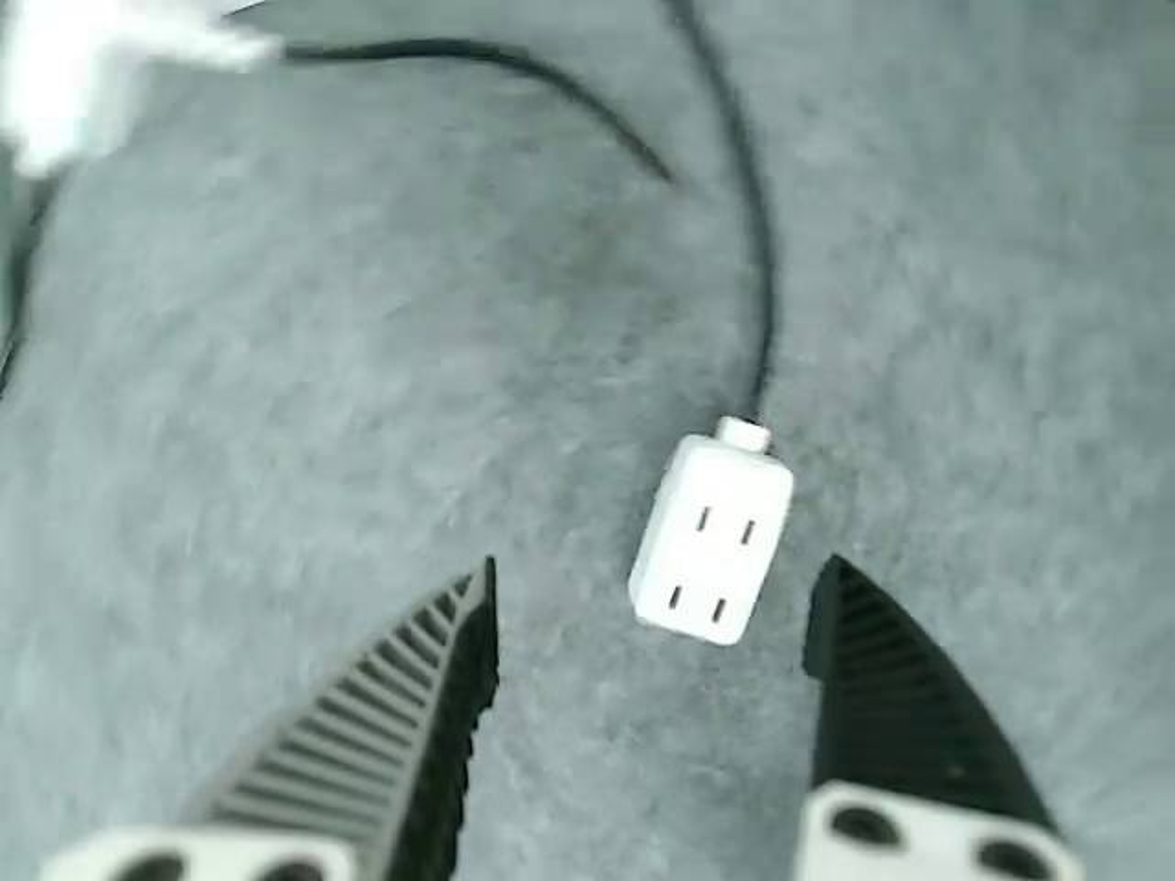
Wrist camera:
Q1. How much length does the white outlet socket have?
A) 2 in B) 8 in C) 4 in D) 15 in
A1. A) 2 in

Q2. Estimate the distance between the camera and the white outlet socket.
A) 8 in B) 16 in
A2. A) 8 in

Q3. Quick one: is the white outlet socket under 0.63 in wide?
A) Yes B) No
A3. B) No

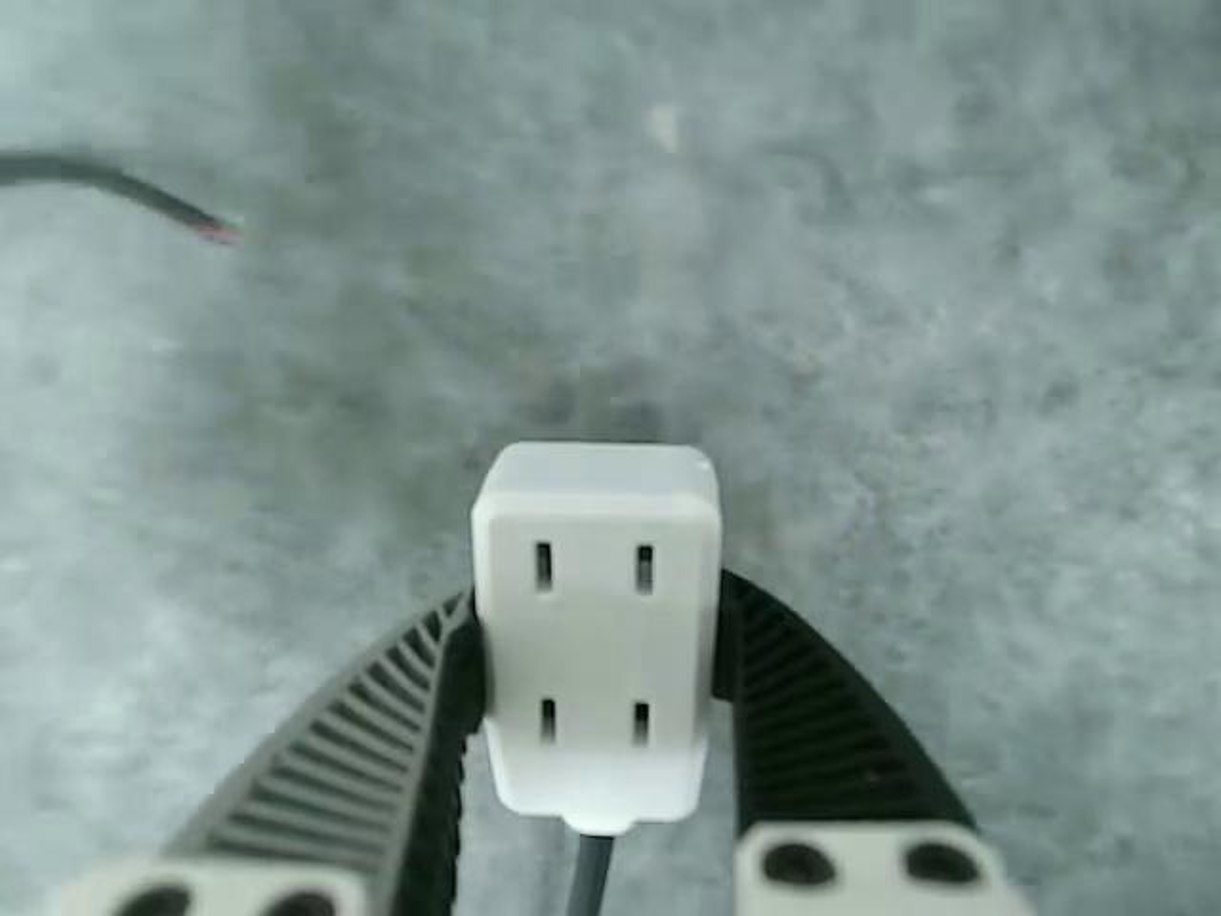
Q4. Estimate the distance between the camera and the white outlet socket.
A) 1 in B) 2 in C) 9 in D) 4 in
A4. D) 4 in

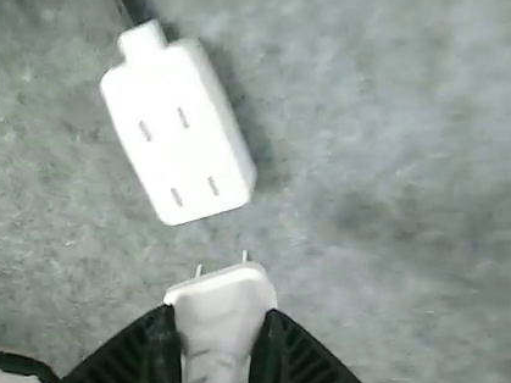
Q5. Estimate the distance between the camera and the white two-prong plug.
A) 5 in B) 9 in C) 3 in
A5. A) 5 in

